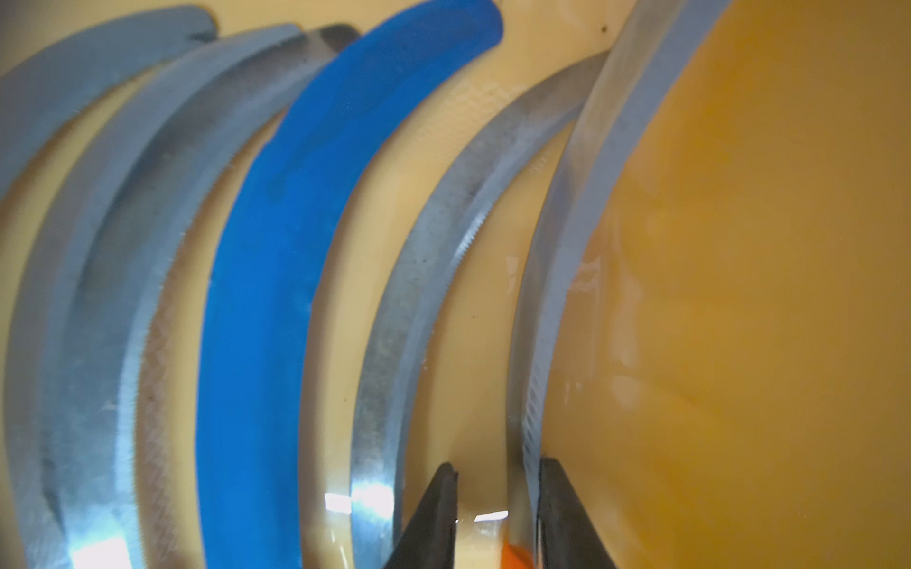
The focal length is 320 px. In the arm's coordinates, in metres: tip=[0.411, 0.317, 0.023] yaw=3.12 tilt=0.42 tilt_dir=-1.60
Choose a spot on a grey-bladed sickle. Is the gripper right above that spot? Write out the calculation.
Grey-bladed sickle: at (169, 30)
Where the gripper would land: (480, 475)
Error right in the picture ≈ -0.073 m
Error up in the picture ≈ 0.107 m
Picture right, in the arm's axes = (cos(yaw), sin(yaw)) = (cos(3.12), sin(3.12)) = (-1.000, 0.022)
Picture up, in the arm's axes = (-sin(yaw), cos(yaw)) = (-0.022, -1.000)
Move = error right × picture right + error up × picture up = -0.073 × (-1.000, 0.022) + 0.107 × (-0.022, -1.000) = (0.071, -0.109) m
Goal = tip + move = (0.411, 0.317) + (0.071, -0.109) = (0.482, 0.208) m
Length of the move = √(0.071² + (-0.109)²) = 0.130 m
Lined up (within 0.02 m)? 0.130 ≥ 0.02, so no
